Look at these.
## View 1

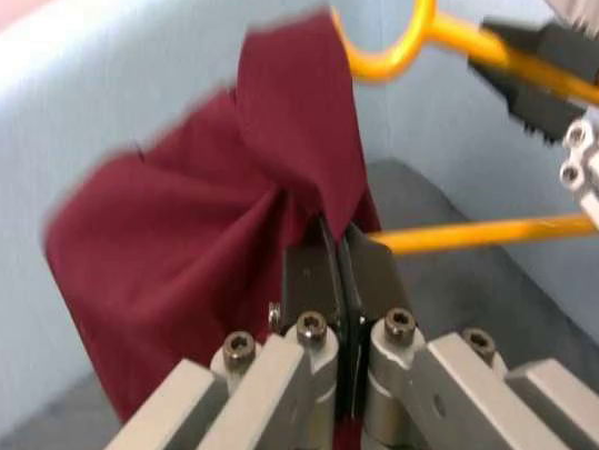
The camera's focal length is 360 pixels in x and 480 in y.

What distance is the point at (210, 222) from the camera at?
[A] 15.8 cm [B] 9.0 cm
A
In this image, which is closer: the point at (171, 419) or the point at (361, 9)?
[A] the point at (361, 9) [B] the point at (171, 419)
B
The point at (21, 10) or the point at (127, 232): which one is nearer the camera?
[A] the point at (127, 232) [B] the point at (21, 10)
A
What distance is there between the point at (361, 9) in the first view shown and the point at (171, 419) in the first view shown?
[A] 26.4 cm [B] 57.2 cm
B
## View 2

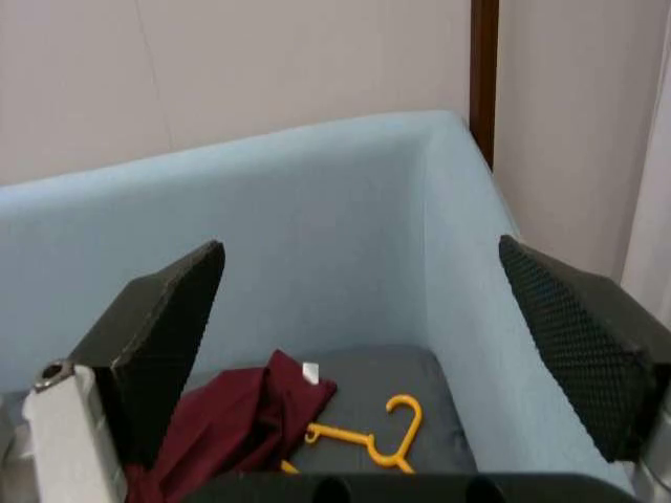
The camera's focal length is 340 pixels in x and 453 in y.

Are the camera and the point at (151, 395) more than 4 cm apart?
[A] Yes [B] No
A
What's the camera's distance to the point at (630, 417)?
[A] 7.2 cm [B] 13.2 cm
A
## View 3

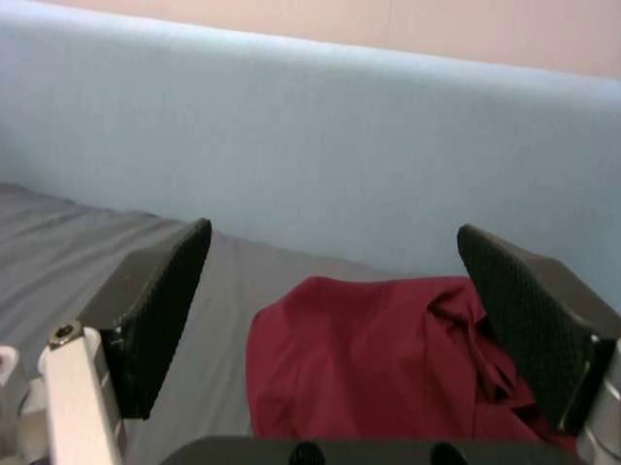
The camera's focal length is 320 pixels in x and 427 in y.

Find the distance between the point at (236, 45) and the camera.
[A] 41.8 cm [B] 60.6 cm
B
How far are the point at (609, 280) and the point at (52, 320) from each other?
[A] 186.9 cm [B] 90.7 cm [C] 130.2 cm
B
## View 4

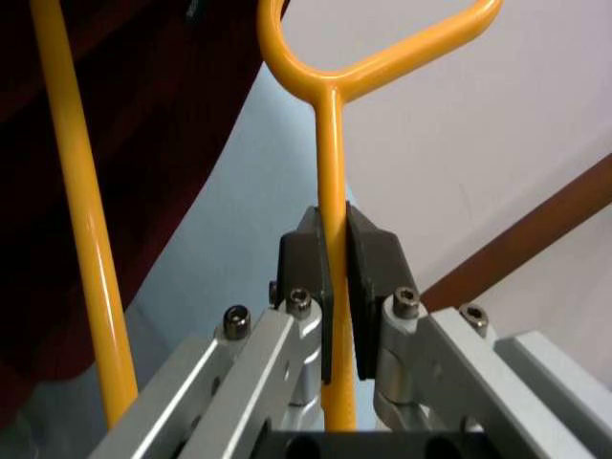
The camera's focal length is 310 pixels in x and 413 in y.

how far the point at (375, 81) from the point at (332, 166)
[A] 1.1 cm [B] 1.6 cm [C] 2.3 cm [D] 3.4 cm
D
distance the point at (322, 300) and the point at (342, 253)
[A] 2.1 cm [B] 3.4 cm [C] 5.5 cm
B
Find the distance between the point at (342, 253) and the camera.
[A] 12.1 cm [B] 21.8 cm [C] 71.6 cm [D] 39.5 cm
A
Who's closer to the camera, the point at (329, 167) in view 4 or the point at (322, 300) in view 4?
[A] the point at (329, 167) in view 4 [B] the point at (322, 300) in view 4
B
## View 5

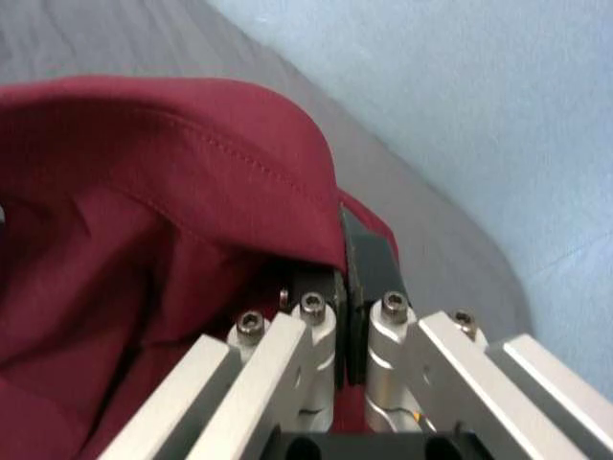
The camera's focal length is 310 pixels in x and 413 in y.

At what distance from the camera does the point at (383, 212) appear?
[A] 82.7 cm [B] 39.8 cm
B
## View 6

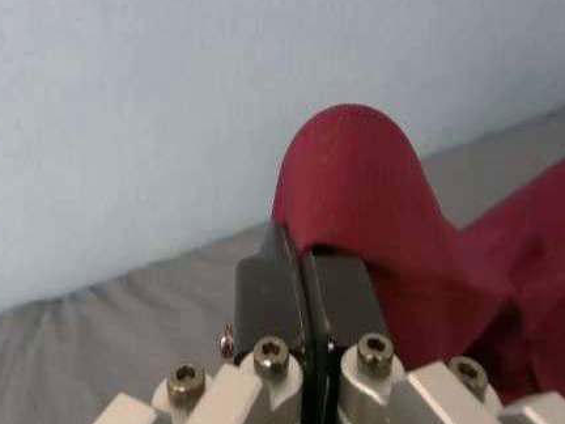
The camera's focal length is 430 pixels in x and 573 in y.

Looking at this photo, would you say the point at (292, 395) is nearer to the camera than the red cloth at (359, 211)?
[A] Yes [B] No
A
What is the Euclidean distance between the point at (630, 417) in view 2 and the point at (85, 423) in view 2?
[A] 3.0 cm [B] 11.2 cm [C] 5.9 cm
B
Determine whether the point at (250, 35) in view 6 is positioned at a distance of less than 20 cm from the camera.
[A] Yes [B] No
B
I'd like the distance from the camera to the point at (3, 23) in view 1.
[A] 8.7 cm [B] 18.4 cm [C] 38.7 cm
C
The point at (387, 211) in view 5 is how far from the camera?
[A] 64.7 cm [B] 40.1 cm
B
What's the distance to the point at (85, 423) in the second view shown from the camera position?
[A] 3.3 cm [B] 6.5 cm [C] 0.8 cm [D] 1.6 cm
B
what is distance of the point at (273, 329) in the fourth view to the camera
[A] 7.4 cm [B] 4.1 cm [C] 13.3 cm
A
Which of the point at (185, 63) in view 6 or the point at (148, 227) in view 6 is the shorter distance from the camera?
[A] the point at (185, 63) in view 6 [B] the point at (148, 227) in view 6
A
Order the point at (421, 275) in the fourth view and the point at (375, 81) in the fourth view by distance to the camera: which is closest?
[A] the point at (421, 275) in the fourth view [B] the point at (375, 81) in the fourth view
B
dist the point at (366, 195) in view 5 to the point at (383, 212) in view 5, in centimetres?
2.7 cm
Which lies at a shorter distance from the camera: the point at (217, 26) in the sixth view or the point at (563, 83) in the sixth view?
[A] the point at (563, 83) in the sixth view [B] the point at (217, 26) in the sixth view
B
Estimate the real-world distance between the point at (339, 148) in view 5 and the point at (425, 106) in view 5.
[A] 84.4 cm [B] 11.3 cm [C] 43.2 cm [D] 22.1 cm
B
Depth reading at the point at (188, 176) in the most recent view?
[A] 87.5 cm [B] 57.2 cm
B
